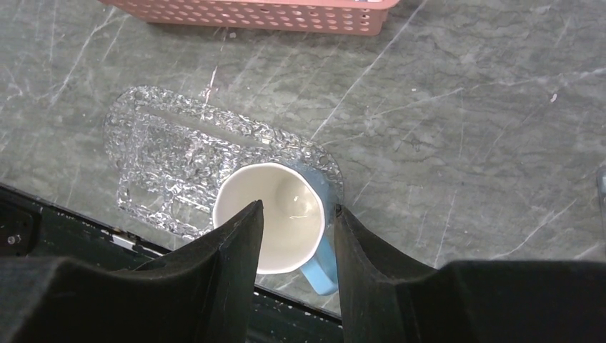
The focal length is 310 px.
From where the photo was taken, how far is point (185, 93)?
13.82 inches

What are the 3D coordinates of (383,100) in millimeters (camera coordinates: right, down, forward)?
(77, -71, 317)

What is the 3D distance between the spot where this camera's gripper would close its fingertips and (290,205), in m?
0.177

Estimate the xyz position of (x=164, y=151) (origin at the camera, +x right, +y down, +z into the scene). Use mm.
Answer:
(-167, -21, 358)

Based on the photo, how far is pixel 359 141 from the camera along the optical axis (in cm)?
32.3

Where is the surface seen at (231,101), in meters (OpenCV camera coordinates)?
(-0.085, -0.075, 0.343)

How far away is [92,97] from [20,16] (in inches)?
5.53

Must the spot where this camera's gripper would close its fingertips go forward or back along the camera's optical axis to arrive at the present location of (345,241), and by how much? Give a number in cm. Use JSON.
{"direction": "back", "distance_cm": 5.4}

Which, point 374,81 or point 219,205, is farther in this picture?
point 374,81

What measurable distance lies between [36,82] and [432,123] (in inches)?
18.65

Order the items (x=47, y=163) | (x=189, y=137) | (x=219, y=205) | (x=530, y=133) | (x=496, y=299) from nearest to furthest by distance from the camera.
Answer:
(x=496, y=299) → (x=219, y=205) → (x=530, y=133) → (x=189, y=137) → (x=47, y=163)

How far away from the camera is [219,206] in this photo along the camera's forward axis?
231mm

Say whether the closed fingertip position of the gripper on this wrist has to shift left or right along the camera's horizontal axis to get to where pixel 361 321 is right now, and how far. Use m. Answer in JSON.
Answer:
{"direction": "right", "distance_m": 0.017}

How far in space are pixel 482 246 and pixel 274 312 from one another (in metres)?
0.232

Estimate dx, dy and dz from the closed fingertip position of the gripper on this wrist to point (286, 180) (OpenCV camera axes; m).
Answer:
(-0.017, -0.008, 0.172)

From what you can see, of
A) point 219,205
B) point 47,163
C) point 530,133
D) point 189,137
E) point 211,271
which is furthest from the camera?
point 47,163

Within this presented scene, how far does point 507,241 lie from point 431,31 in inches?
8.78

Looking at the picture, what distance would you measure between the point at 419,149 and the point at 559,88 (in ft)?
0.459

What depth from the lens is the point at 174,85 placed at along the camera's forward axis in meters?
0.353

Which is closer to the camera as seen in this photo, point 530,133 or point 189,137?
point 530,133

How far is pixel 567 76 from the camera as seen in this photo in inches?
11.43

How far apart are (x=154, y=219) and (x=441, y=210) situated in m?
0.323

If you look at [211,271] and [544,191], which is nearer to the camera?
[211,271]

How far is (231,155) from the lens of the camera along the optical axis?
34.4 cm

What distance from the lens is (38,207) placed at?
0.389 metres

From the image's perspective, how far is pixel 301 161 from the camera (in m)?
0.333

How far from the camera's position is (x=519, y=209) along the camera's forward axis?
0.302 metres
